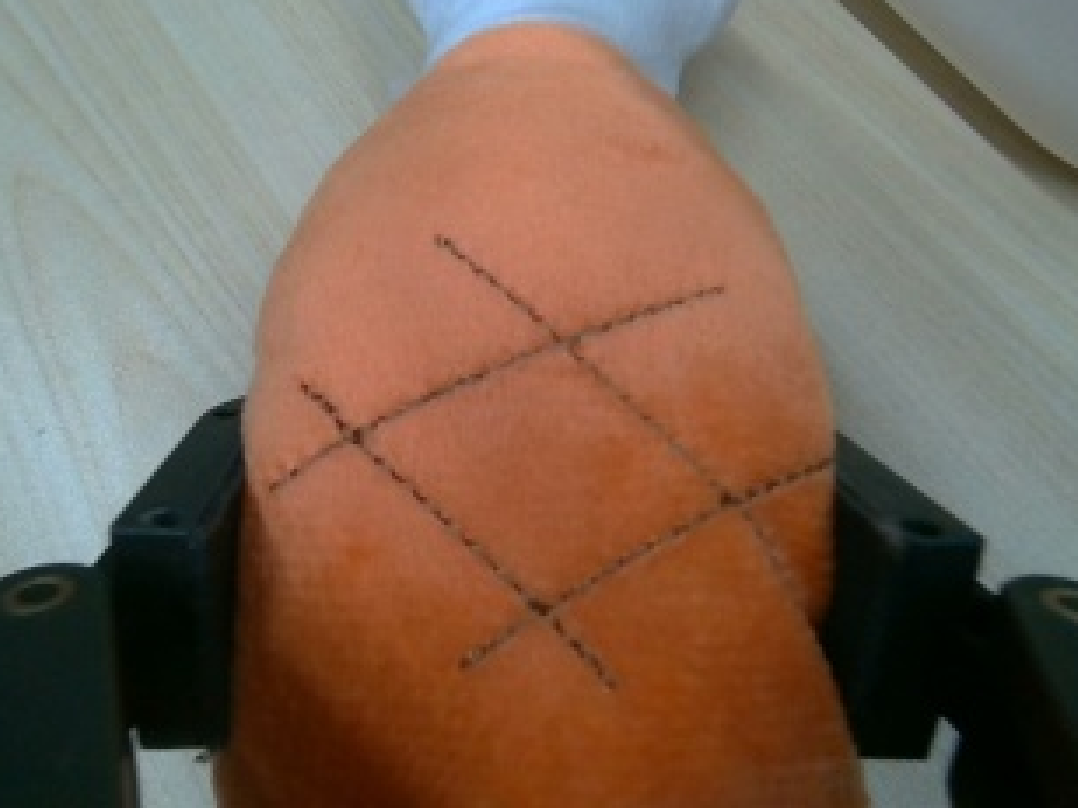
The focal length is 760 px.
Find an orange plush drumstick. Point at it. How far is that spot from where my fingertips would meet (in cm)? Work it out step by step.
Where the fingertips would meet: pixel (489, 432), depth ≈ 11.2 cm
Orange plush drumstick: pixel (547, 477), depth ≈ 6.8 cm
Ahead = object depth - fingertip depth = 6.8 - 11.2 = -4.4 cm
Right of the fingertips ≈ 0.2 cm
Down from the fingertips ≈ 0.2 cm
Straight-line distance = √(ahead² + right² + down²) = √((-4.4)² + 0.2² + 0.2²) = 4.4 cm
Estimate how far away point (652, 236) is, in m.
0.07
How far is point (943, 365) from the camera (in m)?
0.12
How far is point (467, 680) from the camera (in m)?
0.07
